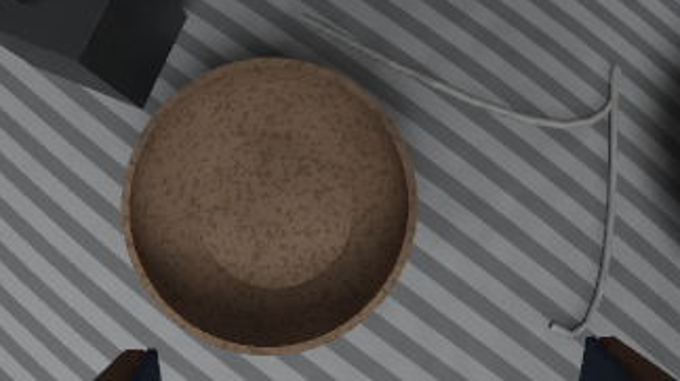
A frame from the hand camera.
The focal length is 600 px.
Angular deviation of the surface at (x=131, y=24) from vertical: 0°
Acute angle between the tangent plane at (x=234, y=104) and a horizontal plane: 51°
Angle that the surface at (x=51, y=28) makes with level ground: 0°
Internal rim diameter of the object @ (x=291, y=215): 10.1 centimeters
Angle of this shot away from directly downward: 7°
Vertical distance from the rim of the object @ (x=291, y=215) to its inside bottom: 3.0 centimeters
